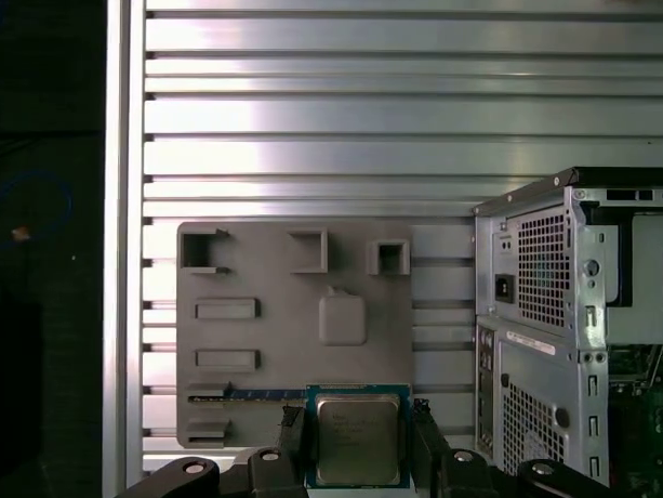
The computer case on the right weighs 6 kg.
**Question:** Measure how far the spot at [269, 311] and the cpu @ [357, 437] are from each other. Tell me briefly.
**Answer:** Straight-line distance, the spot at [269, 311] to the cpu @ [357, 437]: 257 mm.

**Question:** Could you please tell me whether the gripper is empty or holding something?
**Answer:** The gripper is holding a square chip between its fingers.

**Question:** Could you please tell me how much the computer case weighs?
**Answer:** The computer case weighs 6 kg.

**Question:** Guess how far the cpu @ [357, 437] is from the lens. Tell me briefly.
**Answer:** The distance from the camera to the cpu @ [357, 437] is 147 mm.

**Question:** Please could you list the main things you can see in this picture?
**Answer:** I can see a computer processor, black gripper fingers, a grey fixture with raised holders, a memory stick, a metal computer case and a ribbed metal table.

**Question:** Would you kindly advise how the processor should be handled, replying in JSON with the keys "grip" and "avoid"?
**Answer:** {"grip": "hold it gently by its edges", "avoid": "touching the contacts on the underside"}

